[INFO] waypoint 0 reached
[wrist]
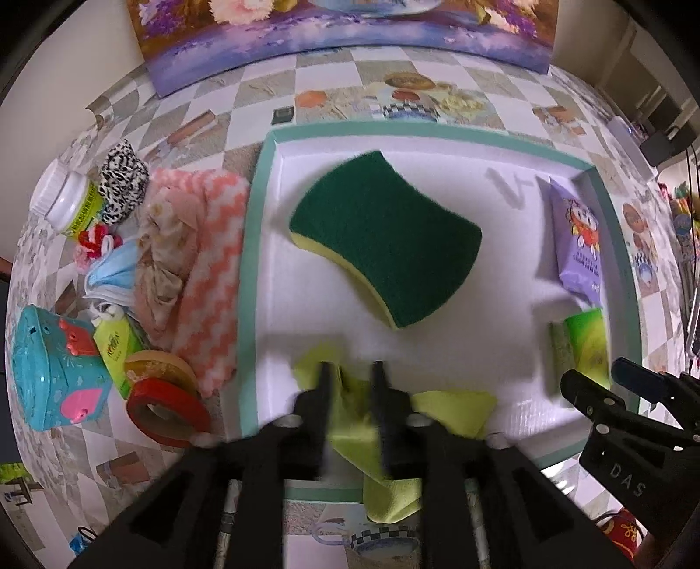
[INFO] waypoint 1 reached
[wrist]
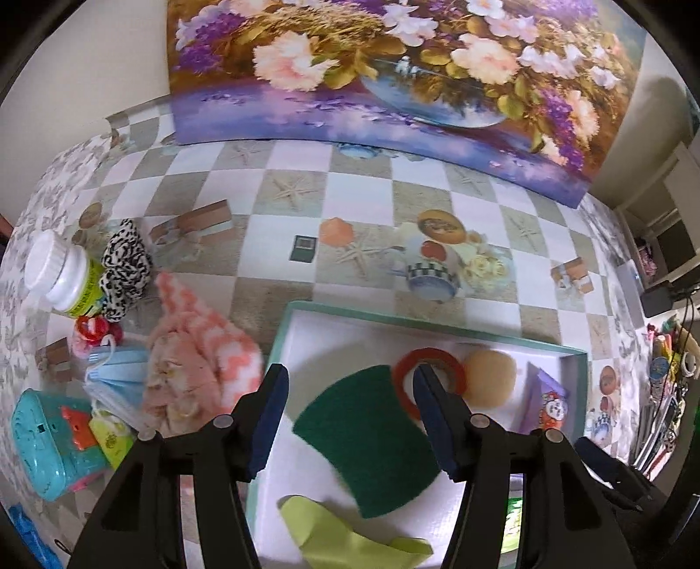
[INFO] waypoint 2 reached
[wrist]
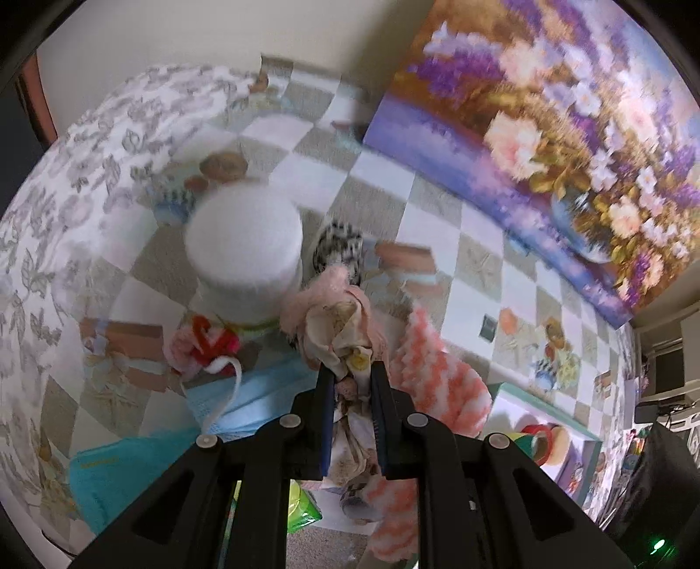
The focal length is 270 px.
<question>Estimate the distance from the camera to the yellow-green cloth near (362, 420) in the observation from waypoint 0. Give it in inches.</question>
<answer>Approximately 5.1 inches</answer>
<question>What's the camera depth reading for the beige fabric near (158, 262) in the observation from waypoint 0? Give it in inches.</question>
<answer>Approximately 4.8 inches</answer>
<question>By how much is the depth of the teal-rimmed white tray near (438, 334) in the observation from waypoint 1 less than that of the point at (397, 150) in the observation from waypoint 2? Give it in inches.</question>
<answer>2.7 inches</answer>
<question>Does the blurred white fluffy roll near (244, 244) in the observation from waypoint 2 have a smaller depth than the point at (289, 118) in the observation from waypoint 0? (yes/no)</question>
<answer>Yes</answer>
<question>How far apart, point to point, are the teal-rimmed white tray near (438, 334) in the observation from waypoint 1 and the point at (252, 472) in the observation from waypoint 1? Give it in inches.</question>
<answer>Approximately 6.6 inches</answer>
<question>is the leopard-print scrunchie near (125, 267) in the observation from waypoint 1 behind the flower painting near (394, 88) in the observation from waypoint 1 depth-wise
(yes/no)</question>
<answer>No</answer>
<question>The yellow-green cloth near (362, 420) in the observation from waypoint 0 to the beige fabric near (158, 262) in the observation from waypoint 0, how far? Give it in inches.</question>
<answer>Approximately 5.6 inches</answer>
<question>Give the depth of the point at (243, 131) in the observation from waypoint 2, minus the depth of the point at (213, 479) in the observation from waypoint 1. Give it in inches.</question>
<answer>7.5 inches</answer>
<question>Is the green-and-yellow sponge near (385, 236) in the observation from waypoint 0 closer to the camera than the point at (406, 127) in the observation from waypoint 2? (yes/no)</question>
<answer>Yes</answer>
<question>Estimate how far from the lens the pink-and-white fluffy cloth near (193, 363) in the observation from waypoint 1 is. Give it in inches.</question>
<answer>Approximately 5.7 inches</answer>
